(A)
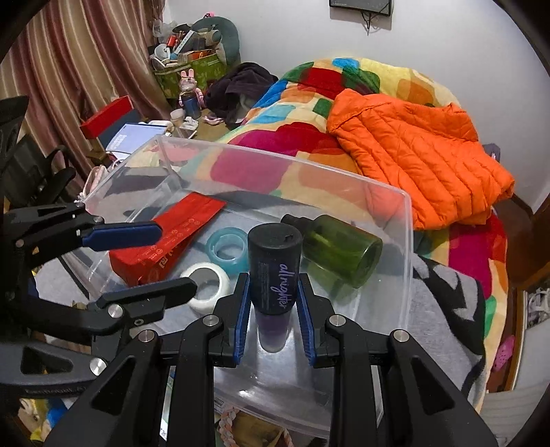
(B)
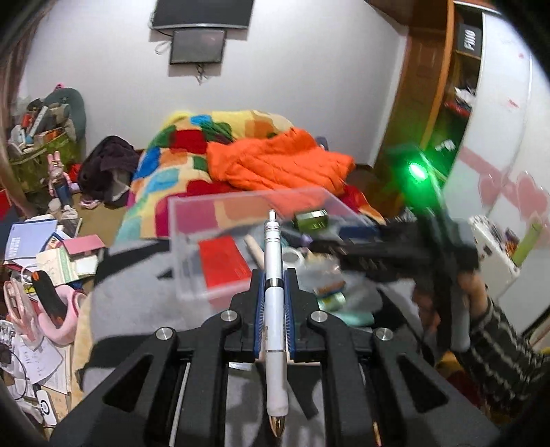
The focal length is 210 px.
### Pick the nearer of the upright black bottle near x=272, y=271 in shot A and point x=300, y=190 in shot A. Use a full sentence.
Of the upright black bottle near x=272, y=271 in shot A and point x=300, y=190 in shot A, the shallower in depth is the upright black bottle near x=272, y=271 in shot A.

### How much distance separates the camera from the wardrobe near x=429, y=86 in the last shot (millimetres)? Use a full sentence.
The distance between the camera and the wardrobe near x=429, y=86 in the last shot comes out to 1322 mm.

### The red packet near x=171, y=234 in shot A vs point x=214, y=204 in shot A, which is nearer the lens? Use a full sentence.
For the red packet near x=171, y=234 in shot A versus point x=214, y=204 in shot A, closer to the camera is the red packet near x=171, y=234 in shot A.

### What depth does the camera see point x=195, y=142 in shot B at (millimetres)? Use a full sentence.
Measured from the camera, point x=195, y=142 in shot B is 756 mm away.

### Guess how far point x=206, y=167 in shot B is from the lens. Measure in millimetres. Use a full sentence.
The camera is separated from point x=206, y=167 in shot B by 702 mm.

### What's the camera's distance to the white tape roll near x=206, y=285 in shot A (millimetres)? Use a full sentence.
The white tape roll near x=206, y=285 in shot A appears at a camera distance of 156 mm.

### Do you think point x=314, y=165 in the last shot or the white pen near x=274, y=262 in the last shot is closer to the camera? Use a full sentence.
Out of point x=314, y=165 in the last shot and the white pen near x=274, y=262 in the last shot, closest to the camera is the white pen near x=274, y=262 in the last shot.

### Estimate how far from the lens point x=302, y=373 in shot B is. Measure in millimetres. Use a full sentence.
The depth of point x=302, y=373 in shot B is 168 mm.

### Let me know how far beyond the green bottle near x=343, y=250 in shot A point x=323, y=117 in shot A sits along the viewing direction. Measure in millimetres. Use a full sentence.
Behind the green bottle near x=343, y=250 in shot A, at a greater camera distance, sits point x=323, y=117 in shot A, by 372 mm.

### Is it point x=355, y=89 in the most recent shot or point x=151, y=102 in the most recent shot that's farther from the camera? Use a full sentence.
Given point x=355, y=89 in the most recent shot and point x=151, y=102 in the most recent shot, the farther one from the lens is point x=355, y=89 in the most recent shot.

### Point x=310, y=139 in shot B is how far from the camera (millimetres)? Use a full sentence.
Seen from the camera, point x=310, y=139 in shot B lies at a depth of 778 mm.

